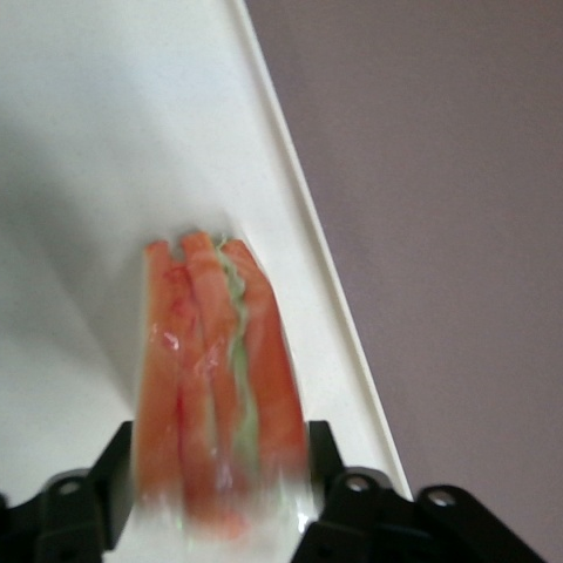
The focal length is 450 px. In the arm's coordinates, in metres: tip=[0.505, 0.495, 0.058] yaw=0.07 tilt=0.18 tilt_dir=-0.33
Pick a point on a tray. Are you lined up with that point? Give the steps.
Tray: at (19, 211)
Where the gripper would land: (229, 437)
Gap right in the picture ≈ -0.080 m
Gap up in the picture ≈ 0.076 m
Picture right, in the arm's axes = (cos(yaw), sin(yaw)) = (cos(0.07), sin(0.07)) = (0.998, 0.070)
Picture up, in the arm's axes = (-sin(yaw), cos(yaw)) = (-0.070, 0.998)
Move = gap right · picture right + gap up · picture up = -0.080 · (0.998, 0.070) + 0.076 · (-0.070, 0.998) = (-0.085, 0.070) m
Target = tip + move = (0.505, 0.495) + (-0.085, 0.070) = (0.420, 0.565) m
Distance to move = √((-0.085)² + 0.070²) = 0.110 m
Lined up (within 0.02 m)? 0.110 ≥ 0.02, so no
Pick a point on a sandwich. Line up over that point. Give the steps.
Sandwich: at (218, 375)
Where the gripper would land: (229, 437)
Gap right in the picture ≈ -0.003 m
Gap up in the picture ≈ 0.026 m
Picture right, in the arm's axes = (cos(yaw), sin(yaw)) = (cos(0.07), sin(0.07)) = (0.998, 0.070)
Picture up, in the arm's axes = (-sin(yaw), cos(yaw)) = (-0.070, 0.998)
Move = gap right · picture right + gap up · picture up = -0.003 · (0.998, 0.070) + 0.026 · (-0.070, 0.998) = (-0.005, 0.026) m
Target = tip + move = (0.505, 0.495) + (-0.005, 0.026) = (0.500, 0.521) m
Distance to move = √((-0.005)² + 0.026²) = 0.026 m
Lined up to begin with (within 0.02 m)? 0.026 ≥ 0.02, so no
